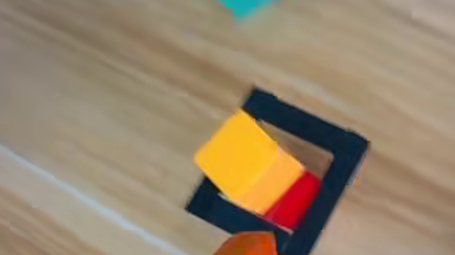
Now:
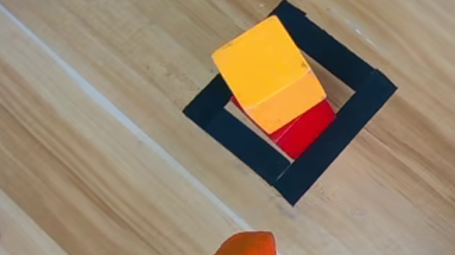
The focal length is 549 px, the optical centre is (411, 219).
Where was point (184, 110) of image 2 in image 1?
[186, 207]
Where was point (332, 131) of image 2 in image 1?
[322, 196]
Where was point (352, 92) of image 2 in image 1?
[331, 156]
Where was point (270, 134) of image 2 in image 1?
[264, 212]
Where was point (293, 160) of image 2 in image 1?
[292, 231]
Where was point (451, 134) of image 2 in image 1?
[431, 173]
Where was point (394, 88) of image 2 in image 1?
[366, 143]
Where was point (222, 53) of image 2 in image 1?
[202, 154]
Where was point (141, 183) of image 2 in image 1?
out of view
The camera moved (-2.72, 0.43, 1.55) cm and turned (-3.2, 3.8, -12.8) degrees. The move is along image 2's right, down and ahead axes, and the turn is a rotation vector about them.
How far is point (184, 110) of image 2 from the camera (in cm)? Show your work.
In image 1: (186, 207)
Lens distortion: small
Corrected for the turn = (186, 207) rotated by (3.2, -3.8, 12.8) degrees = (153, 120)
Disparity in x = 153 - 184 = -31 px
Pixels from centre = 153 - 411 = -258 px
Depth = (focal length * move right - pixels from centre * move ahead) / disparity = (549 * (-2.72) - (-258) * 1.55) / (-31) = (-1493.28 - (-399.9)) / (-31) = -1093.38 / (-31) = 35.3 cm
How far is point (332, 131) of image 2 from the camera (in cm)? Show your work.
In image 1: (322, 196)
Lens distortion: small
Corrected for the turn = (322, 196) rotated by (3.2, -3.8, 12.8) degrees = (295, 141)
Disparity in x = 295 - 332 = -37 px
Pixels from centre = 295 - 411 = -116 px
Depth = (focal length * move right - pixels from centre * move ahead) / disparity = (549 * (-2.72) - (-116) * 1.55) / (-37) = (-1493.28 - (-179.8)) / (-37) = -1313.48 / (-37) = 35.5 cm
